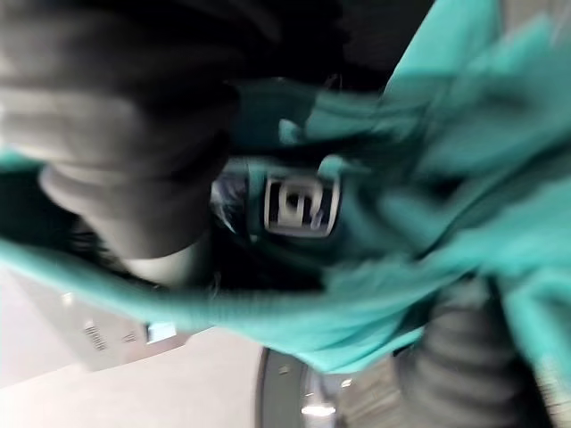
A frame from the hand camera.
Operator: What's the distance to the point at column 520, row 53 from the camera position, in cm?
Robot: 11.9 cm
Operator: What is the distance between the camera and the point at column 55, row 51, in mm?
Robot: 52 mm
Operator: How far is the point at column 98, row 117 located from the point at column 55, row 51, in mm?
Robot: 17 mm
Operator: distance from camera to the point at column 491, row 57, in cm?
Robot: 12.5 cm
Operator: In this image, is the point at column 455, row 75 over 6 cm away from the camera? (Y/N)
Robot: Y
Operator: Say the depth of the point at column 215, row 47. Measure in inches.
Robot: 3.0 in
